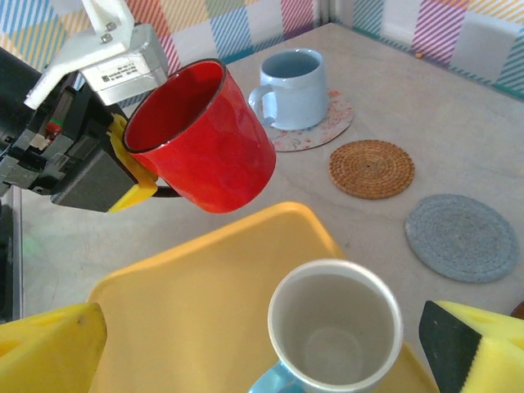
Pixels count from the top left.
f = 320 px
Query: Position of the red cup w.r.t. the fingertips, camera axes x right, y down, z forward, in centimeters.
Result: (-3.6, -7.2, 10.2)
